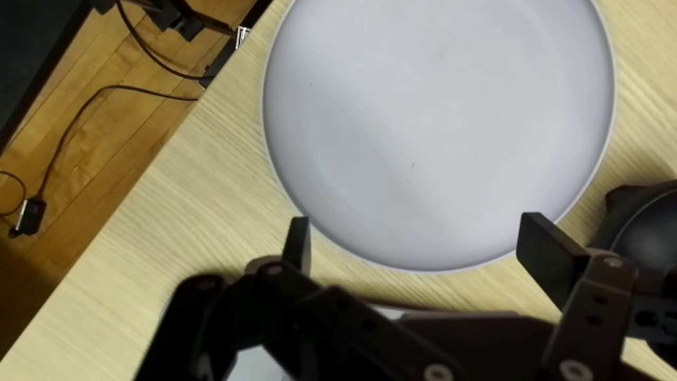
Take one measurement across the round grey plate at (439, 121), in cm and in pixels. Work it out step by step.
True size: about 26.4 cm
Edge pixels: (265, 136), (607, 136)
Size in the image = 607 - 265 = 342 px
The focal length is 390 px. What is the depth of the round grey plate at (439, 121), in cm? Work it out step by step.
Distance = focal length * true size / size in the image = 390 * 26.4 / 342 = 30.1 cm
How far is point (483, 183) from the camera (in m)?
0.316
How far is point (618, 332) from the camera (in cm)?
8.4
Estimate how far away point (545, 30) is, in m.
0.284
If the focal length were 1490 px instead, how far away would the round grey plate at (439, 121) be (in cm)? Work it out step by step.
Distance = focal length * true size / size in the image = 1490 * 26.4 / 342 = 115.0 cm
